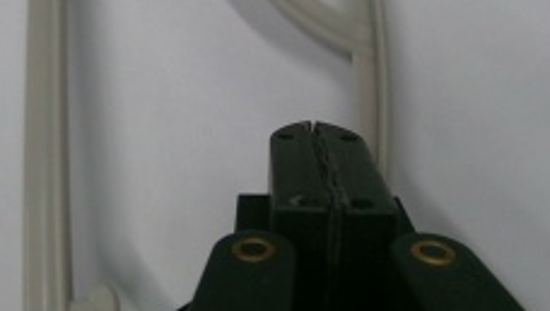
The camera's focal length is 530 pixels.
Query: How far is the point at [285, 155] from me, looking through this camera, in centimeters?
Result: 9.3
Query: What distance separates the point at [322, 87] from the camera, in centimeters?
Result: 15.7
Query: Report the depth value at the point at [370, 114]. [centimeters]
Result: 14.4
